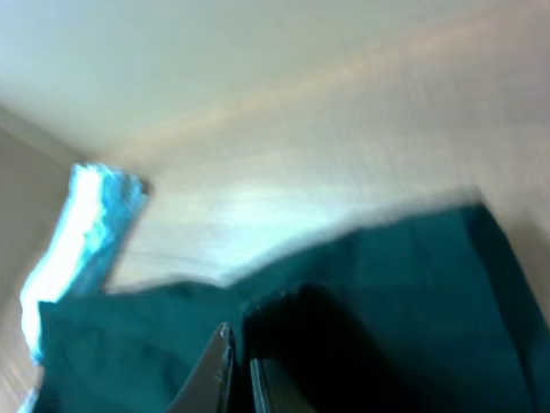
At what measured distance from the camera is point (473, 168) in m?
0.23

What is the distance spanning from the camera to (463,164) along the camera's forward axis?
230 mm

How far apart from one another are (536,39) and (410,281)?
17.1 cm

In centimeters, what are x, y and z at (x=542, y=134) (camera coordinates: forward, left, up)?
(20.8, -14.3, 3.8)

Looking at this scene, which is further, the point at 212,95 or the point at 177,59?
the point at 212,95

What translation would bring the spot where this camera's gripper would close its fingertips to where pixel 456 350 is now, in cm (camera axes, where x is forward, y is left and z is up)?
(8.5, -9.2, -3.3)

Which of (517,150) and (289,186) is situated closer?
(517,150)

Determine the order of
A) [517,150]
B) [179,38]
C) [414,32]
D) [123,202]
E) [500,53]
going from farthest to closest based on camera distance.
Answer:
[123,202], [179,38], [414,32], [500,53], [517,150]

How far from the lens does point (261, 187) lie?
35.3 centimetres

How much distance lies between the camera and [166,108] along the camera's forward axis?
22.07 inches

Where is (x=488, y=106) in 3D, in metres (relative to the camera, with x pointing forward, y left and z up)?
(0.237, -0.131, 0.062)

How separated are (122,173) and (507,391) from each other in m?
0.49

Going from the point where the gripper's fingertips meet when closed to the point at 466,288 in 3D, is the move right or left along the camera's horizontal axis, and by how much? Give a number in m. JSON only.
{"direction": "right", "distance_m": 0.098}

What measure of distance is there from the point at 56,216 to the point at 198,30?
0.72 m

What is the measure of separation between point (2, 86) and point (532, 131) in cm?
86.7

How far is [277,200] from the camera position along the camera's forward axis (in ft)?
1.08

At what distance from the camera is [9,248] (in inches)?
33.28

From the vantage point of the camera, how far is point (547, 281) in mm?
176

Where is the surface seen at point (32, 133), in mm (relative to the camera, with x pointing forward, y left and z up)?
(859, 591, 177)

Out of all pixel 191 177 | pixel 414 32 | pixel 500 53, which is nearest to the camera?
pixel 500 53

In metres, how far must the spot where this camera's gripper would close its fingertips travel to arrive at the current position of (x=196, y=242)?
0.30

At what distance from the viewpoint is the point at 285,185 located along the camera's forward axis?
33.0 centimetres

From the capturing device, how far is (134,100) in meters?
0.57

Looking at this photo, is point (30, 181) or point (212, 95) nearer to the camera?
point (212, 95)

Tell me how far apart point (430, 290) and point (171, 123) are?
511 millimetres

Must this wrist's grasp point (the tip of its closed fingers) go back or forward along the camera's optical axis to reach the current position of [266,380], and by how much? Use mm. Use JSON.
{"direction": "back", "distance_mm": 30}

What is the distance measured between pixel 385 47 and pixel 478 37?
0.258 feet
